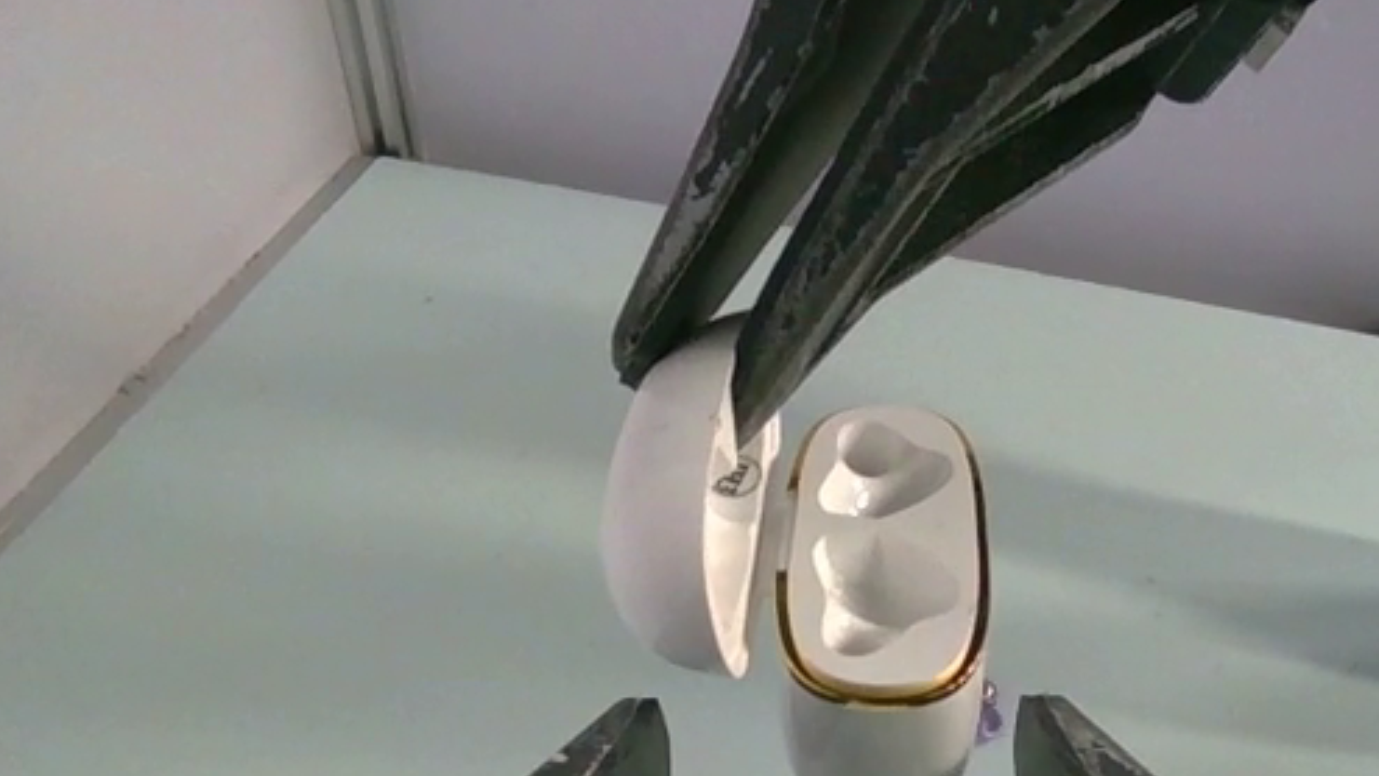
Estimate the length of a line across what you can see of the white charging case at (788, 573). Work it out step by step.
Physical size ≈ 4.3 cm
Endpoints: (606, 493), (984, 659)
Apparent size = √((984 - 606)² + (659 - 493)²) = 413 px
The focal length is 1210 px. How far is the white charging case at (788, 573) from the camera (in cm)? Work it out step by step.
Depth = focal length × physical size / apparent size = 1210 × 4.3 / 413 = 12.6 cm
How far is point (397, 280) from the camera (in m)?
0.708
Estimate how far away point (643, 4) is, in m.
0.753
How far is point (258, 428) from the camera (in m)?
0.616
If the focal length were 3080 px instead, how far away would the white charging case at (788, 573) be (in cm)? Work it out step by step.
Depth = focal length × physical size / apparent size = 3080 × 4.3 / 413 = 32.1 cm
